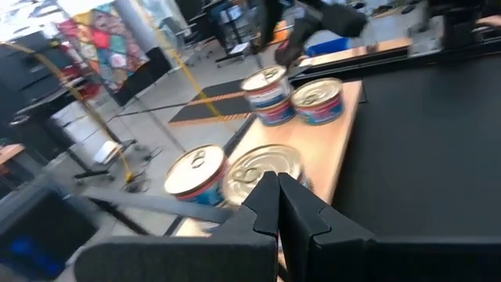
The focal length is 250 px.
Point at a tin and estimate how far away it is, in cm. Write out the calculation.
Position in the image: (317, 99)
Opposite edges: (296, 109), (341, 94)
Apparent size = √((341 - 296)² + (109 - 94)²) = 47 px
Physical size ≈ 7.7 cm
Depth = focal length × physical size / apparent size = 250 × 7.7 / 47 = 41.0 cm
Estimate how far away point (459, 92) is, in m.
0.421
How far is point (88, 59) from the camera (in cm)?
454.2
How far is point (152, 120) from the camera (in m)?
3.675
